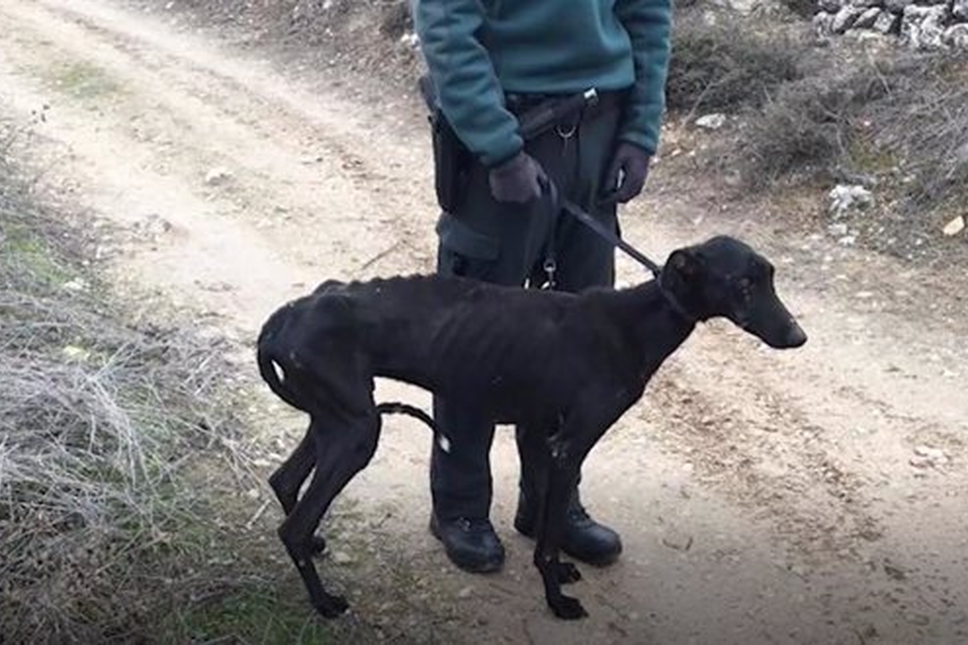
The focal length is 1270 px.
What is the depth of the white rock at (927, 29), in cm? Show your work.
Edges: (901, 26), (945, 26)
True size: about 24.7 cm
Size in pixels = 945 - 901 = 44 px
Depth = focal length * true size / size in pixels = 1270 * 24.7 / 44 = 712.9 cm
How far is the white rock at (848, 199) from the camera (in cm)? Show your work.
Edges: (827, 208), (871, 191)
True size: about 22.7 cm
Size in pixels = sqrt((871 - 827)^2 + (208 - 191)^2) = 47 px
Depth = focal length * true size / size in pixels = 1270 * 22.7 / 47 = 613.4 cm
